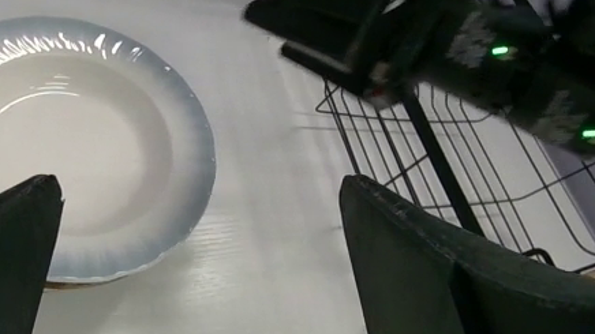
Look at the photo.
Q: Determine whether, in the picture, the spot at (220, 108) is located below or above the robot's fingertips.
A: above
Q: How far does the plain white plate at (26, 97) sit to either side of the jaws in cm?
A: left 13.8cm
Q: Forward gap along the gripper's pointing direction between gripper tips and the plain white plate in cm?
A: 18.7cm
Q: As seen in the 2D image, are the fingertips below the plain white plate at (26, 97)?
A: yes
